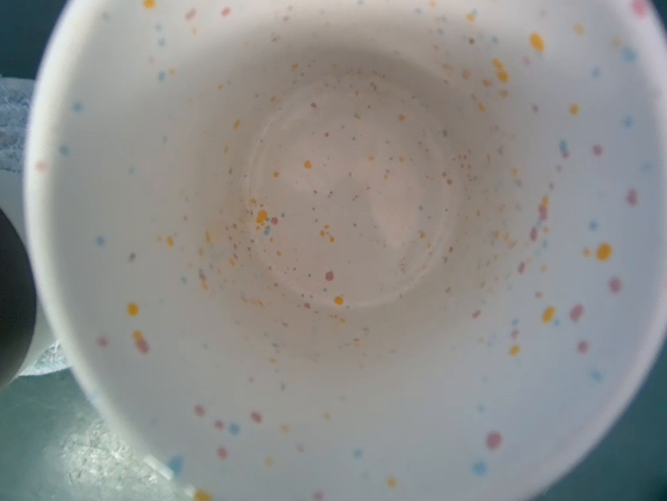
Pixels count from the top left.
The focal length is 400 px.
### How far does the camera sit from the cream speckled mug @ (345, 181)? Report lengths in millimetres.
approximately 139 millimetres

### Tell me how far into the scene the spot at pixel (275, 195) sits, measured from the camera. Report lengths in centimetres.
approximately 14.0 centimetres

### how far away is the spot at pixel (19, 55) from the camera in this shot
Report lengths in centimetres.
approximately 14.6 centimetres

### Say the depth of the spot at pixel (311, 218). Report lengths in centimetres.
approximately 14.0 centimetres

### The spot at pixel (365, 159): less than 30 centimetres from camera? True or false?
true

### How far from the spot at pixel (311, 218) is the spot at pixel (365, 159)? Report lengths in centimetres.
approximately 2.7 centimetres

